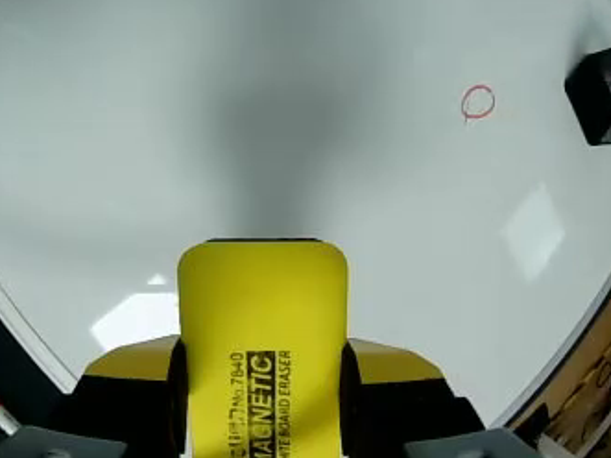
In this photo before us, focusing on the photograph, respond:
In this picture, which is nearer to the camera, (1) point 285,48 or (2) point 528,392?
(1) point 285,48

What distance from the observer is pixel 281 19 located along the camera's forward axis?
22.1 centimetres

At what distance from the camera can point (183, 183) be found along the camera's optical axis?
0.220 metres

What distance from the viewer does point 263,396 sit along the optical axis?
0.096 metres

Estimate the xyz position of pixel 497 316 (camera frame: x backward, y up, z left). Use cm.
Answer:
(-29.0, -7.6, -15.9)

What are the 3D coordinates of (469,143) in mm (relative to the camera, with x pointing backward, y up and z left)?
(-263, 59, -122)

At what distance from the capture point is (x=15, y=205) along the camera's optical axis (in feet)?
0.641

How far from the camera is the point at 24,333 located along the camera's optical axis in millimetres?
206

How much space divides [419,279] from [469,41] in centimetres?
18.2

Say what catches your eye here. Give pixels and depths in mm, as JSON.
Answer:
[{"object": "red circles", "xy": [477, 102], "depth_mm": 262}, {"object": "yellow eraser", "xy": [259, 373], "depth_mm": 96}]

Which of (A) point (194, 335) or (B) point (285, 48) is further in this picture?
(B) point (285, 48)

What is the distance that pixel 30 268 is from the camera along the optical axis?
0.202 m

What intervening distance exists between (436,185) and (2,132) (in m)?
0.294

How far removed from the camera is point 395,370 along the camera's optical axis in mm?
93

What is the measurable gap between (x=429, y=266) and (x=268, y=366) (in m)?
0.196

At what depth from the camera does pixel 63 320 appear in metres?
0.212

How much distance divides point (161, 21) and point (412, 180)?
193 mm

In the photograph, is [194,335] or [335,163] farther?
[335,163]
